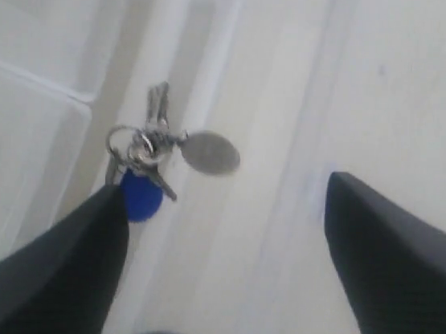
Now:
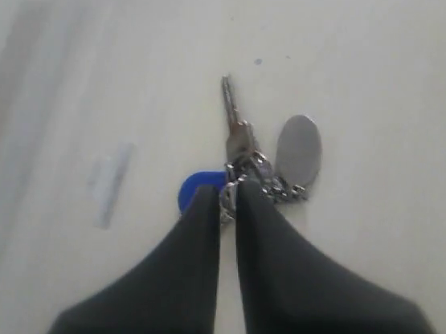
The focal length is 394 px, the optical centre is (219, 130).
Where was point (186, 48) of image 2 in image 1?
[315, 71]
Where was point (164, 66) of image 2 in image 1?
[294, 85]
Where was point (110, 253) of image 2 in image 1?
[248, 238]
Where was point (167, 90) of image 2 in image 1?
[297, 107]
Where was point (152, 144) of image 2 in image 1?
[283, 152]
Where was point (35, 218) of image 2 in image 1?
[178, 202]
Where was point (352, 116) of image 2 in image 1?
out of view
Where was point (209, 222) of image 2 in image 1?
on the gripper
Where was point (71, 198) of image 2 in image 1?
[210, 189]
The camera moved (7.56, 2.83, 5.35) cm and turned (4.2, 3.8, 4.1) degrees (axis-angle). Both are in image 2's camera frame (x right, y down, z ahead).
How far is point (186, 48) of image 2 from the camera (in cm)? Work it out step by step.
Same point in image 1: (315, 71)
Lens distortion: small
With the camera's turn undone = (315, 71) rotated by (-4.2, -3.8, -4.1) degrees = (284, 95)
Parallax in x = 284 − 186 = 98 px
Pixels from centre = 284 − 219 = 65 px
Depth = (focal length × move right − pixels from centre × move ahead) / parallax = (394 × 7.56 − 65 × 5.35) / 98 = (2978.64 − 347.75) / 98 = 2630.89 / 98 = 26.8 cm
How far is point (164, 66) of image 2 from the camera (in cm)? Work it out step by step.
Same point in image 1: (294, 85)
Lens distortion: small
With the camera's turn undone = (294, 85) rotated by (-4.2, -3.8, -4.1) degrees = (265, 110)
Parallax in x = 265 − 164 = 101 px
Pixels from centre = 265 − 219 = 46 px
Depth = (focal length × move right − pixels from centre × move ahead) / parallax = (394 × 7.56 − 46 × 5.35) / 101 = (2978.64 − 246.1) / 101 = 2732.54 / 101 = 27.1 cm
